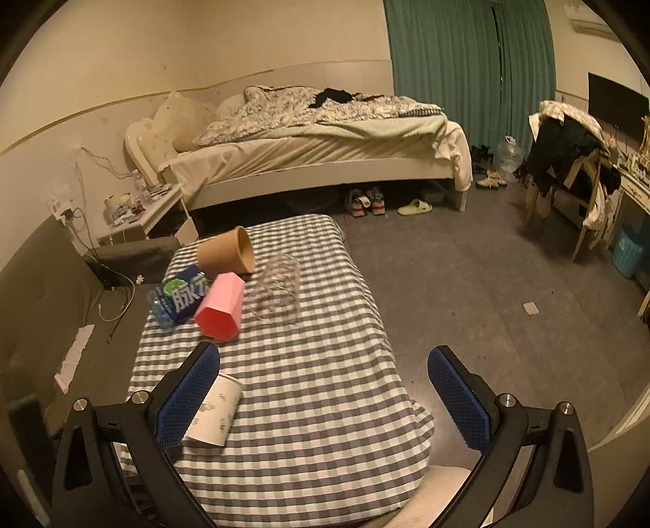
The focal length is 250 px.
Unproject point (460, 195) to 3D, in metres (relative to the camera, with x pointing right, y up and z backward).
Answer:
(0.906, 0.510, -1.445)

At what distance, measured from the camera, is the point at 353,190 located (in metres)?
1.571

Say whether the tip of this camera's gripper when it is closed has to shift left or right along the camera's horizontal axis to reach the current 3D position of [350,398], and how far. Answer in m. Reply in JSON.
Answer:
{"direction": "right", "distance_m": 0.028}

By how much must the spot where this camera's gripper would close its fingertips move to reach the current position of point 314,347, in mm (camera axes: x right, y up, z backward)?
(-15, -62, -190)

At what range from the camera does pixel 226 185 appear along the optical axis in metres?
1.347

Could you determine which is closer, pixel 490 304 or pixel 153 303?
pixel 153 303

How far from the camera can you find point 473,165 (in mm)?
2161

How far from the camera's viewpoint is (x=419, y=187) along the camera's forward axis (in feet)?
5.588

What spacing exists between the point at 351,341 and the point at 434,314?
744 millimetres

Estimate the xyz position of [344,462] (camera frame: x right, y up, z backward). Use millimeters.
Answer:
(20, -195, -202)

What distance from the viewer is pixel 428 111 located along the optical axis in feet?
3.735

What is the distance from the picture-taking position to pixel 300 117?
4.224 ft

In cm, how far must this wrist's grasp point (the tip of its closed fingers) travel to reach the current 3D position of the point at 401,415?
17.9

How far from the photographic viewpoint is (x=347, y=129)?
1.201m

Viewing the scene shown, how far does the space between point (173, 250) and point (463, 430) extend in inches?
36.41

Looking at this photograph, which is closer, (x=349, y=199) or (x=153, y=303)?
(x=153, y=303)

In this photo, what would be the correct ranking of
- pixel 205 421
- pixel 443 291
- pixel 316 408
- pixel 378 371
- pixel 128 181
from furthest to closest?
pixel 128 181 → pixel 443 291 → pixel 378 371 → pixel 316 408 → pixel 205 421

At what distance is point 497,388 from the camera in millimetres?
642

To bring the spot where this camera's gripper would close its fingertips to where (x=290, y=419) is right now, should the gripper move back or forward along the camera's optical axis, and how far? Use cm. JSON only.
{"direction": "forward", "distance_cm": 11.6}

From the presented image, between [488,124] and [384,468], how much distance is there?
358.4 cm

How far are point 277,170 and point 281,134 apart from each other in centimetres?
21.6

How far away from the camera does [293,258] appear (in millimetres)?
466

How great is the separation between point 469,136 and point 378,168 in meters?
2.210

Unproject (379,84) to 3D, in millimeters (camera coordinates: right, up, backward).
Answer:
(602, 2066, -2137)

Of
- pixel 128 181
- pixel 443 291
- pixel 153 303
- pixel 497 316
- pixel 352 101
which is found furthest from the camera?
pixel 352 101

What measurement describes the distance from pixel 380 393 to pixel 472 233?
1.390 m
